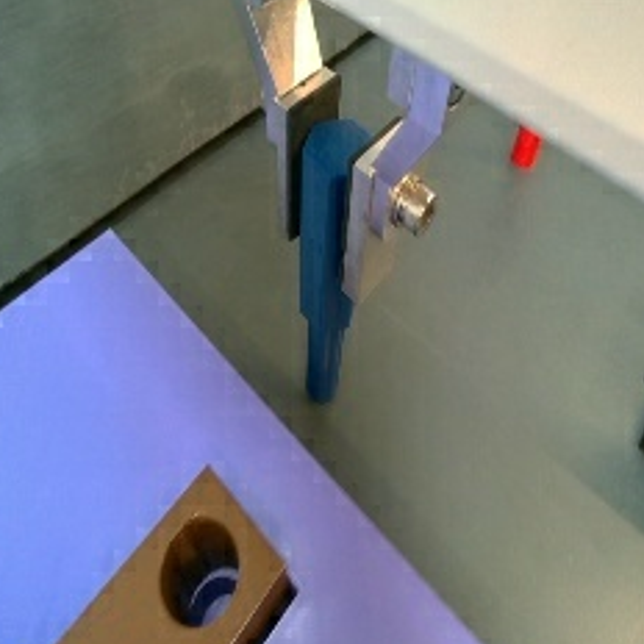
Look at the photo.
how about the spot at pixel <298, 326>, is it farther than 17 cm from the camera yes
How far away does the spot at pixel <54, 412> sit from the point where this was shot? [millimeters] 135
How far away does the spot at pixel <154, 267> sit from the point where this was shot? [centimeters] 24.5
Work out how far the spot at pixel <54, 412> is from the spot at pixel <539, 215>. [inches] 10.4
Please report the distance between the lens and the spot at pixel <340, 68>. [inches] 14.2
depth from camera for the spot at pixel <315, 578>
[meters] 0.111
